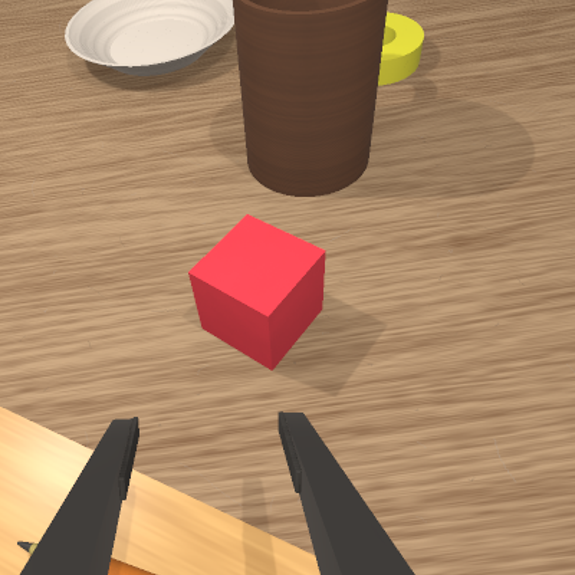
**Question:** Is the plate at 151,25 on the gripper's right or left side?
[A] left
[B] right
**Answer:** A

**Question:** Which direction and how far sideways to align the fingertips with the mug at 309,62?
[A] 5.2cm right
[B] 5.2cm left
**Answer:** A

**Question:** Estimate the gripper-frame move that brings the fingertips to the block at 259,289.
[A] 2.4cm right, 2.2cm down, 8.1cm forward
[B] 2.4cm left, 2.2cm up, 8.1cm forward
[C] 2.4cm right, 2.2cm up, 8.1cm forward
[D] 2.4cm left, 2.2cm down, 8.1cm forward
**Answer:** C

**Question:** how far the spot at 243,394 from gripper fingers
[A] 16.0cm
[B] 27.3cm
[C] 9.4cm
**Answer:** C

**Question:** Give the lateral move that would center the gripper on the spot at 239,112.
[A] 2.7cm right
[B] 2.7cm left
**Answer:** A

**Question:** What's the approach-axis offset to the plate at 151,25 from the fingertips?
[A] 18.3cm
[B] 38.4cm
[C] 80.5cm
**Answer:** B

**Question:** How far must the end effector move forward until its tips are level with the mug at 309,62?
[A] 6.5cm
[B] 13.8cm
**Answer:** B

